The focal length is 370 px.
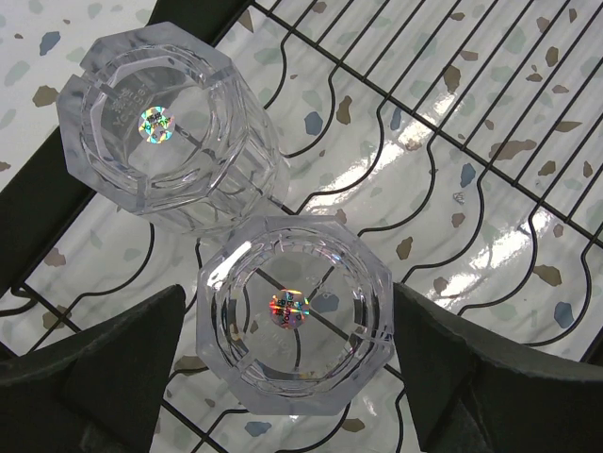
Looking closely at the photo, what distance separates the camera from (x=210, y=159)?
0.13 metres

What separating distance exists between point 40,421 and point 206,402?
0.564 ft

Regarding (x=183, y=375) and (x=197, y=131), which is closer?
(x=197, y=131)

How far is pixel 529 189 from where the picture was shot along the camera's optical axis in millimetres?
232

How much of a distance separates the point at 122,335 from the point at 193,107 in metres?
0.08

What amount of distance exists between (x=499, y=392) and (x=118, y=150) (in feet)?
0.42

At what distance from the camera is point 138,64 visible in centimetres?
12.5

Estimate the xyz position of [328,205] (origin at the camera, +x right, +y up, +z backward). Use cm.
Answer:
(1.3, 1.5, -23.4)

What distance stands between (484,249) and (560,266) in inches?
1.89

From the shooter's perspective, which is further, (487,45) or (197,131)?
(487,45)

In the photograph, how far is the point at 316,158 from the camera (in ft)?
0.78

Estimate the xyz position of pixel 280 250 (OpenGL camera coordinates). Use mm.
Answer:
(-9, -7, -123)

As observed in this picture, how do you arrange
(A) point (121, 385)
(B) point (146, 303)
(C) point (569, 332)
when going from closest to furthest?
1. (A) point (121, 385)
2. (B) point (146, 303)
3. (C) point (569, 332)

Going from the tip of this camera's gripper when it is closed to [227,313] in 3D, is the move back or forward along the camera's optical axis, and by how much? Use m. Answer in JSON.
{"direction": "back", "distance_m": 0.029}

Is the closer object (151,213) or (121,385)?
(121,385)

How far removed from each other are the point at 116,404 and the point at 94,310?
0.16 metres

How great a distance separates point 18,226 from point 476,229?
256 mm

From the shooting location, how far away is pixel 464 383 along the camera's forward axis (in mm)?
79

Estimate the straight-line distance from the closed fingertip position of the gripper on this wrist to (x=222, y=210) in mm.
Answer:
43

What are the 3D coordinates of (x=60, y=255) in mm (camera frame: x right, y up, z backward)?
(-160, -17, -235)

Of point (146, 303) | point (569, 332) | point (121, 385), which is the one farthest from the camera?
point (569, 332)

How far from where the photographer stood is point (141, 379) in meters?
0.11

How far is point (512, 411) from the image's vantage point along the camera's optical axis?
0.06 metres

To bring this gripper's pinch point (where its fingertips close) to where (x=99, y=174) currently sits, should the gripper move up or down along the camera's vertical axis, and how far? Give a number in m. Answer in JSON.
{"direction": "up", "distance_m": 0.043}

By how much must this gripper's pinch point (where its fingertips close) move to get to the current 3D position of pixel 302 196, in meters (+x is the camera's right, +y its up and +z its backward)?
(0.005, 0.045, -0.086)

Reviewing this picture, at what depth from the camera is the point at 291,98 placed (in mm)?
241

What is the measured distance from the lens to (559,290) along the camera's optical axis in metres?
0.23
